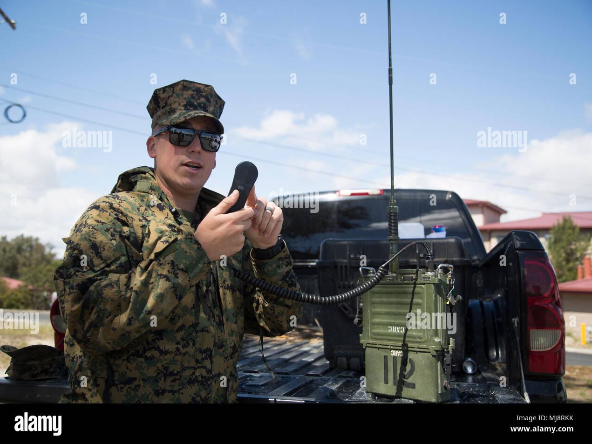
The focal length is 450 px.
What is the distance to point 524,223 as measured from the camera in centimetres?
4611

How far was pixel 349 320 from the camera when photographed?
2.78 meters

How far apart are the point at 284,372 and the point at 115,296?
158cm

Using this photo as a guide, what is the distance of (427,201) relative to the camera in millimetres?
4154

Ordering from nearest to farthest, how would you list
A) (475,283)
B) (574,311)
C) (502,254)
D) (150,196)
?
(150,196) → (502,254) → (475,283) → (574,311)

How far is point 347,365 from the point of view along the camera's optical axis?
2.76 m

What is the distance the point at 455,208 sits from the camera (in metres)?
4.05

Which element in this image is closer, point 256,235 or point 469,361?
point 256,235

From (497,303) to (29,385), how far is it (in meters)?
2.78

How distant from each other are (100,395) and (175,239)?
2.16ft

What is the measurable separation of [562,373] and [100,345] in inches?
86.4

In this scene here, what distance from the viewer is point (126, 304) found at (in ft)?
5.01

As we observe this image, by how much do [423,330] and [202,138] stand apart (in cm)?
130

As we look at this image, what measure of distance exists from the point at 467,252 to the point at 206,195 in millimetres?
1627

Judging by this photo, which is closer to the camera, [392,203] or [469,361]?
[392,203]

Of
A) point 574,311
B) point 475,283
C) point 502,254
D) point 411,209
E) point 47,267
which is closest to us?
point 502,254

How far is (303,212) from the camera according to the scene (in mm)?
4731

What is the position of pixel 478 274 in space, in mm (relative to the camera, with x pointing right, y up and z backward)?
(1341, -387, -3295)

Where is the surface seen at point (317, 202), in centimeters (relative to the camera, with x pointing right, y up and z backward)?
(22, 20, -467)

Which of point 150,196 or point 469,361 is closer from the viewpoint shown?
point 150,196

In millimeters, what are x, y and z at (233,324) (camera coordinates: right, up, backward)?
(-290, -470, -2063)

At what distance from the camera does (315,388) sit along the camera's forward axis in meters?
2.39

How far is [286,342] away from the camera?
393 centimetres
